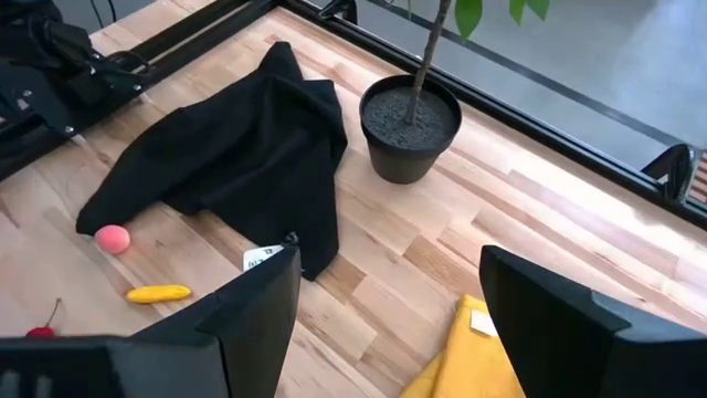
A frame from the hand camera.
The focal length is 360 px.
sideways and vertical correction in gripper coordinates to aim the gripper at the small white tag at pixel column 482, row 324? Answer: Right by 11.9 cm / down by 20.3 cm.
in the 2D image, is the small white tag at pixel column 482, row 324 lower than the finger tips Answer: Yes.
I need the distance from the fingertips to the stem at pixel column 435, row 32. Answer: 28.9 cm.
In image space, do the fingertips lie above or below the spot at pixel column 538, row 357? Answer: Above.
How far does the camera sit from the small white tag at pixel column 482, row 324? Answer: 38.1 cm.
